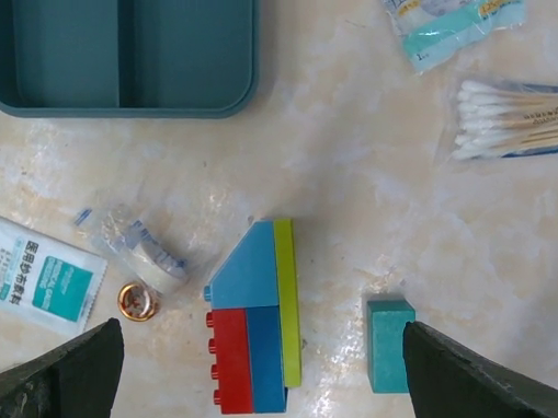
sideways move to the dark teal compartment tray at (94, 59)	Left: 10.4 centimeters.
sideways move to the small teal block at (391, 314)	Right: 7.1 centimeters.
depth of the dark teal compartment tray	28.3 centimeters.
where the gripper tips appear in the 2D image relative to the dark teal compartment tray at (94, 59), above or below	Below.
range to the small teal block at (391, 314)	27.1 centimeters.
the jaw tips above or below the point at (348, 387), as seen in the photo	Above.
